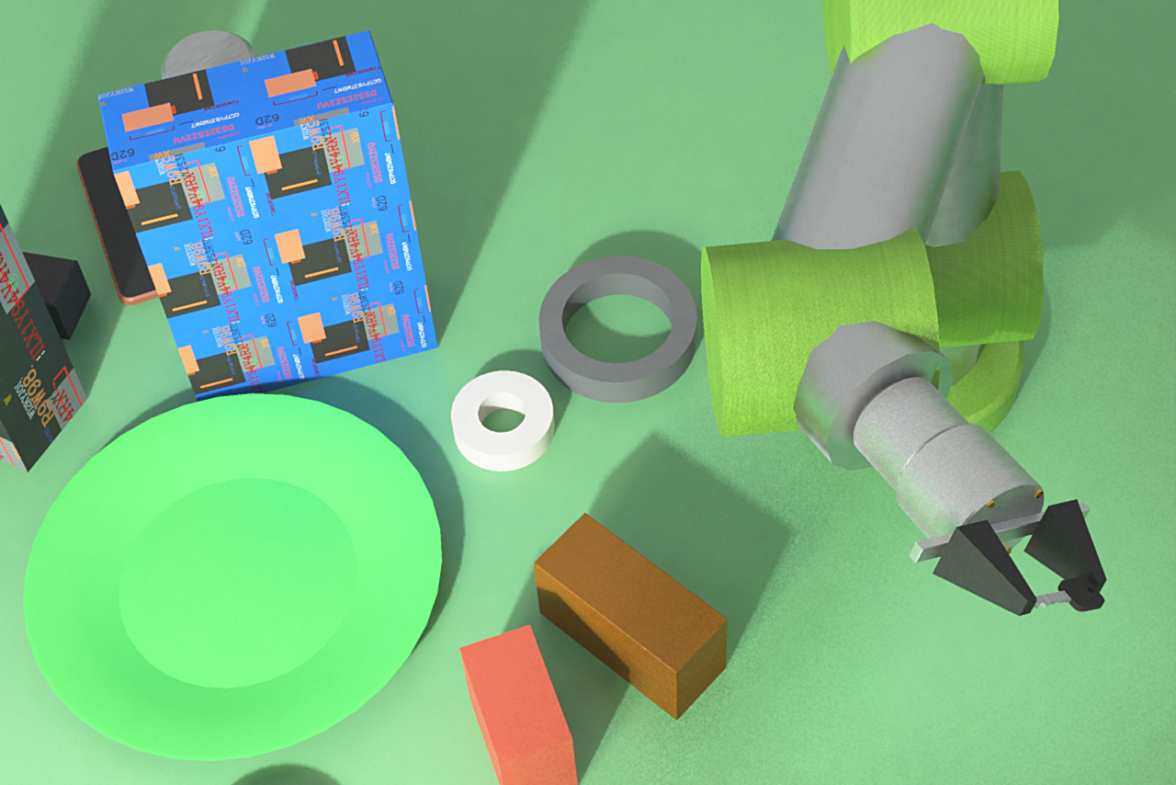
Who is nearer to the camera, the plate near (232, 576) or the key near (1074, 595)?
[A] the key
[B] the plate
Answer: A
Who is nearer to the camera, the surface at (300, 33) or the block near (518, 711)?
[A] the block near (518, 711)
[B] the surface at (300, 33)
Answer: A
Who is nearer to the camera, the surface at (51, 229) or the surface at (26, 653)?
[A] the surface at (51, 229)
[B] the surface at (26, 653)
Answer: B
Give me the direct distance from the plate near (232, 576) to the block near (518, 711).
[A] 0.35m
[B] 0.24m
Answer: B
